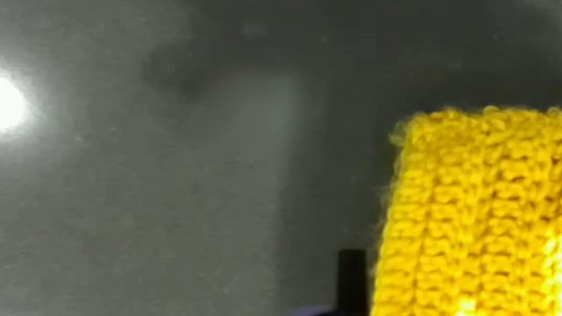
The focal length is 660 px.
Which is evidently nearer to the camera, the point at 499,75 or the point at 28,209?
the point at 499,75

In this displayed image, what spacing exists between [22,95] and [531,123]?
0.201 m

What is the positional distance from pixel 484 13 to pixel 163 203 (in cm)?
14.8

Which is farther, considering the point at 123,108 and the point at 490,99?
the point at 123,108

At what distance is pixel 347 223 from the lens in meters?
0.254

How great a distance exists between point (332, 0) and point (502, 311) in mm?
141

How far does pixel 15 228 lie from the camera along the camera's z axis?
0.276m

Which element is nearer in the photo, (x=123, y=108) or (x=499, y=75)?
(x=499, y=75)

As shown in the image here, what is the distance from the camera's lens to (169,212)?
267mm

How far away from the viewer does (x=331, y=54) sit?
267mm

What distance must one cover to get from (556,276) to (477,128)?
58 mm

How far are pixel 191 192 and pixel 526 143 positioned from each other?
13.0 cm

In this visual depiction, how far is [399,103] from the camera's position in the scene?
0.850 feet

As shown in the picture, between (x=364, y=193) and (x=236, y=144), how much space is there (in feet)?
0.181

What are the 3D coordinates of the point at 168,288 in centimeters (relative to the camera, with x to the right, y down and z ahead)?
(-4.4, 5.2, 26.2)

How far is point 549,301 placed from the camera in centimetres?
20.2

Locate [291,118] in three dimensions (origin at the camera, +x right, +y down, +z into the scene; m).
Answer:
(0.005, -0.016, 0.266)

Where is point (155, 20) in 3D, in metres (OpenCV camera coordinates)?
(-0.050, -0.055, 0.282)

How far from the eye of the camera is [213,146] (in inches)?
10.59

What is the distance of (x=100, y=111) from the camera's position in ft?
0.916

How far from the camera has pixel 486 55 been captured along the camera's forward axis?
10.10 inches
